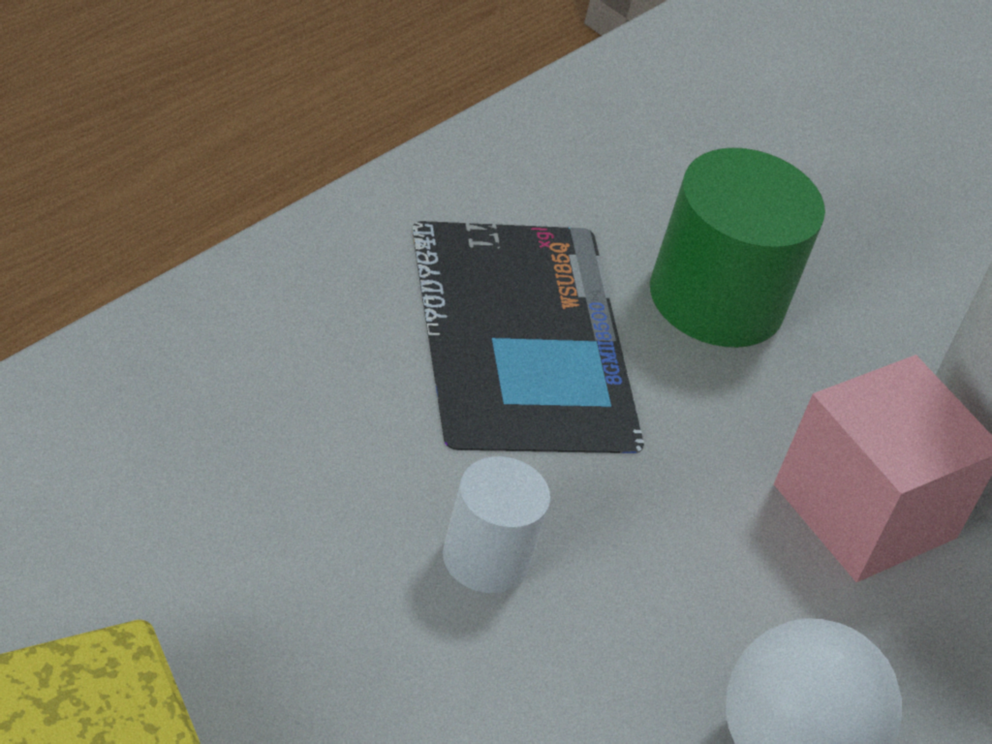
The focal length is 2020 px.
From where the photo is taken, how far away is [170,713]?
0.426 meters

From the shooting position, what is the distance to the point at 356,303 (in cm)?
55.4

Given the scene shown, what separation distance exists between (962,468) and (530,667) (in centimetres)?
11.9

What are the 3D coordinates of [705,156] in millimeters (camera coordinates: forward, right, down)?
(562, 58, -60)

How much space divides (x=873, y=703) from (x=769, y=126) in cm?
24.7

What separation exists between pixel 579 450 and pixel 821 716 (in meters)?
0.114

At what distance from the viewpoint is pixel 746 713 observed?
45.2cm

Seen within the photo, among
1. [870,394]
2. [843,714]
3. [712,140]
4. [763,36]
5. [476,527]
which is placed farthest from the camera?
[763,36]

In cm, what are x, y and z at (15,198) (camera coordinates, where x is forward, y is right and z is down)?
(184.6, -43.9, -15.9)

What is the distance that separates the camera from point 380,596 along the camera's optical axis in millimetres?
487

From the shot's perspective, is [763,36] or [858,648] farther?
[763,36]

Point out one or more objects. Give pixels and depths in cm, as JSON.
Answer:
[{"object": "cylinder", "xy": [495, 524], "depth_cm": 47.5}]

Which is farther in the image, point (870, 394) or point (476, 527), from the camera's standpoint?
point (870, 394)

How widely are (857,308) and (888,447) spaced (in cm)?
9.6

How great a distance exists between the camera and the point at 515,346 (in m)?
0.553

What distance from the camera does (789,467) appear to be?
0.528 m

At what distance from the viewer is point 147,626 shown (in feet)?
1.445

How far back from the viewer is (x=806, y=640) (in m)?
0.452
